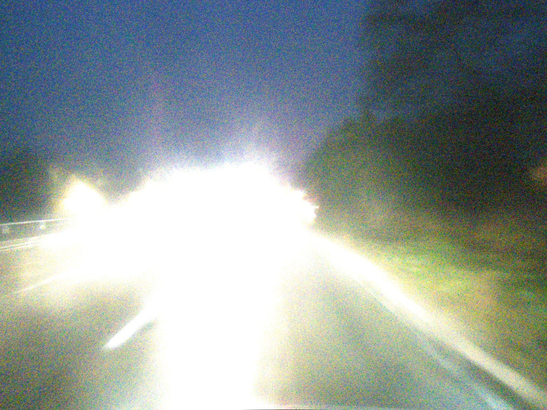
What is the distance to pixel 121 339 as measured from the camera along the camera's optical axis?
20.1 ft

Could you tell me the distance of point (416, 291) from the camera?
28.1ft

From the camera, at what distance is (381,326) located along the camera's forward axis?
6669mm

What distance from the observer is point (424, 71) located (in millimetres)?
18051

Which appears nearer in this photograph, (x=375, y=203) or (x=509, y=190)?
(x=509, y=190)

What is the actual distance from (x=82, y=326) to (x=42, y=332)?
453 mm

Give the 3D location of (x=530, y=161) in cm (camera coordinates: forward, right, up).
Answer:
(1771, 833, 135)

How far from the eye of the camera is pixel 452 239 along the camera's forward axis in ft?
56.9

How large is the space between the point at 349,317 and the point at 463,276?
289 cm

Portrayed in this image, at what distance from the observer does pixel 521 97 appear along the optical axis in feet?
52.3

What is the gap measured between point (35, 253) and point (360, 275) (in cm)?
945

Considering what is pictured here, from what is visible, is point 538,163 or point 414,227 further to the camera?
point 414,227

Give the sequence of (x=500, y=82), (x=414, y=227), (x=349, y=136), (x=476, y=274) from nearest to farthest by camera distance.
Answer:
(x=476, y=274) < (x=500, y=82) < (x=414, y=227) < (x=349, y=136)

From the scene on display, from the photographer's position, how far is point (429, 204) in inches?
1005

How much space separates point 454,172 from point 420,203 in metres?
6.19

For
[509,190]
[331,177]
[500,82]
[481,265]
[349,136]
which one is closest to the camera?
[481,265]

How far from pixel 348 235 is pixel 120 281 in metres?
8.99

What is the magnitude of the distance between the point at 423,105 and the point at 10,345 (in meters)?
17.9

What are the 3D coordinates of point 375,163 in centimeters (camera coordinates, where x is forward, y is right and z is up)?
(2886, 537, 210)

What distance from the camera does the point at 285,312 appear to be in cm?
758

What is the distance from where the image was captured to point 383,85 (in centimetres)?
2317

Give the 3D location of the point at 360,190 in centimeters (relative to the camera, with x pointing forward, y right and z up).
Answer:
(3355, 532, 85)

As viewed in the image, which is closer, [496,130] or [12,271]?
[12,271]
